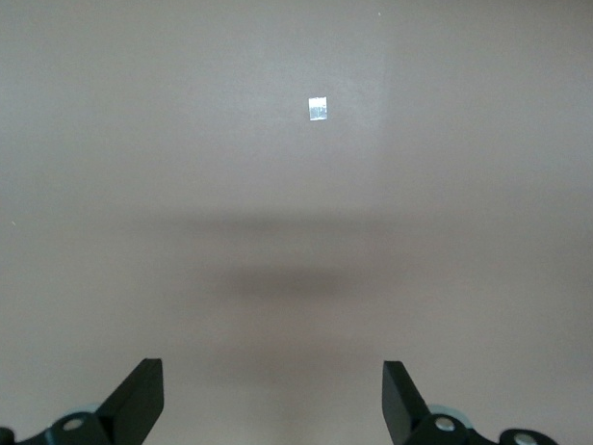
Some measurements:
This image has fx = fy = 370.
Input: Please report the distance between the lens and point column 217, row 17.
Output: Around 19.6 inches
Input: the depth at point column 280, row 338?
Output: Around 23.2 inches
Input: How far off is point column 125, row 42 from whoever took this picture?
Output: Around 19.8 inches
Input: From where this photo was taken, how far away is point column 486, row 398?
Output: Around 24.2 inches
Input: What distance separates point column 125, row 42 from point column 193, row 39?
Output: Around 3.6 inches
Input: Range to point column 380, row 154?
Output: Around 21.0 inches
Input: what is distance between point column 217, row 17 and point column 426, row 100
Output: Around 12.1 inches
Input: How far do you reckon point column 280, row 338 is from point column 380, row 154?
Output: Around 12.7 inches
